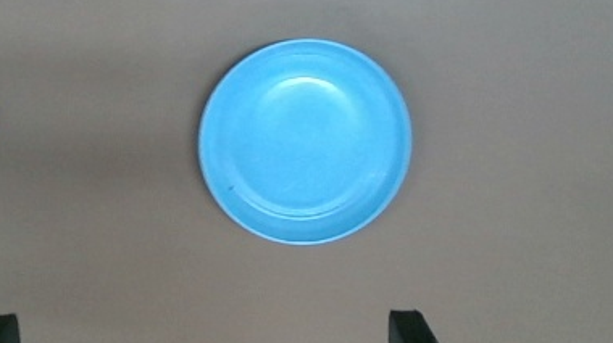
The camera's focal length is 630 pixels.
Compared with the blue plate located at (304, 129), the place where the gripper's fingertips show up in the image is lower.
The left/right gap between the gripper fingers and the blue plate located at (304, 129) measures 71 mm right.
